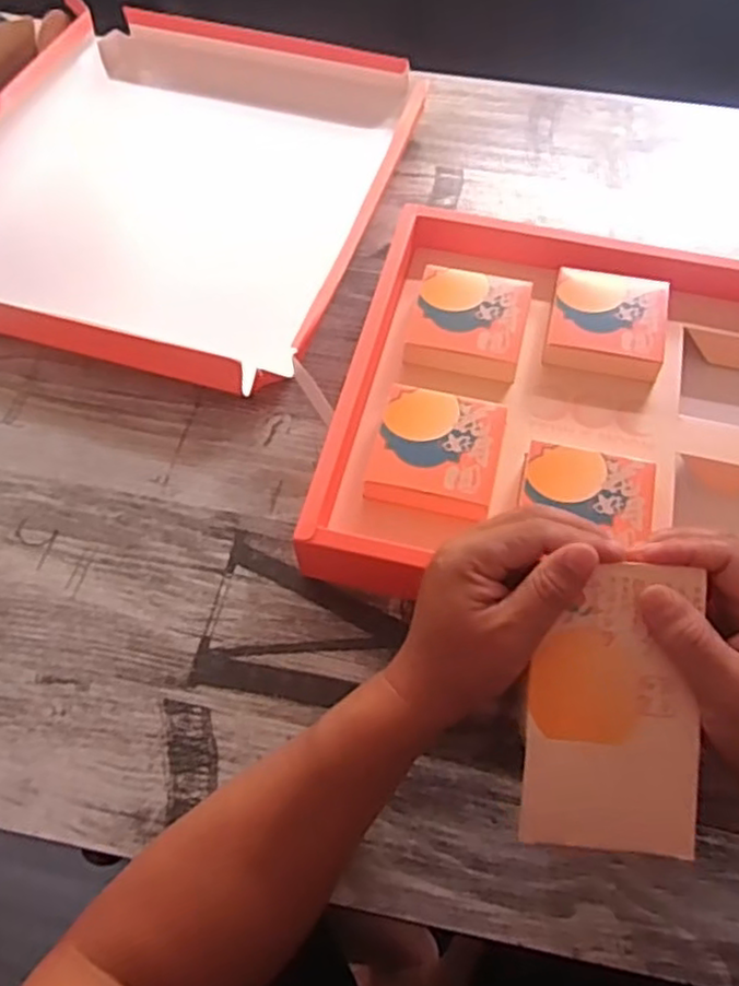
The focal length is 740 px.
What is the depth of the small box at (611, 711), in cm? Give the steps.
Endpoints: (622, 563), (605, 851)
Real size ≈ 14.3 cm
Apparent size = √((622 − 605)² + (851 − 563)²) = 289 px
Distance = focal length × real size ÷ apparent size = 740 × 14.3 ÷ 289 = 36.6 cm
